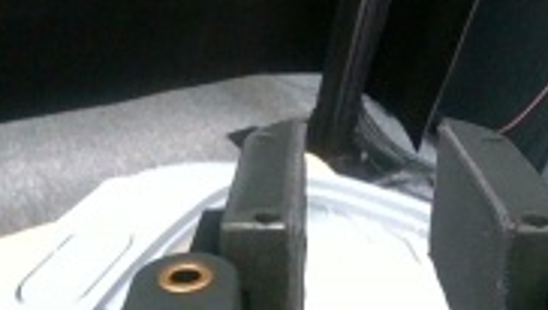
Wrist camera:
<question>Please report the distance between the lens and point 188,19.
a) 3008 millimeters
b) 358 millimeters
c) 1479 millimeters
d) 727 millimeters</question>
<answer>c</answer>
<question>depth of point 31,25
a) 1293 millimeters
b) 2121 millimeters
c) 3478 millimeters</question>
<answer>a</answer>
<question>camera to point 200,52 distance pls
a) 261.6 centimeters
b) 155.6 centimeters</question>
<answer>b</answer>
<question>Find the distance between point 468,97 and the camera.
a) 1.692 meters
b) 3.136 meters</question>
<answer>a</answer>
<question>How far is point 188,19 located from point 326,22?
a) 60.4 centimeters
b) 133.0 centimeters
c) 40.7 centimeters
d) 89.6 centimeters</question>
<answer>c</answer>
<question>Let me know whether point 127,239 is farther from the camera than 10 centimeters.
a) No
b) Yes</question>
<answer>b</answer>
